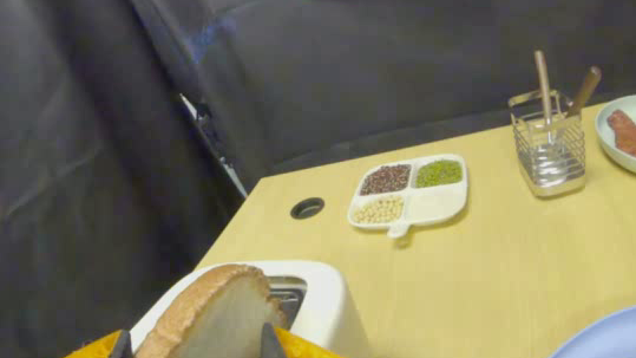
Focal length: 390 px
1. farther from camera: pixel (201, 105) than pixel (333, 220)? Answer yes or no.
Yes.
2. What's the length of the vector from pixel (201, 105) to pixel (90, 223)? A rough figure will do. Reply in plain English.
40 cm or so.
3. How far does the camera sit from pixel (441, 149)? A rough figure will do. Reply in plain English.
The depth is 64 cm.
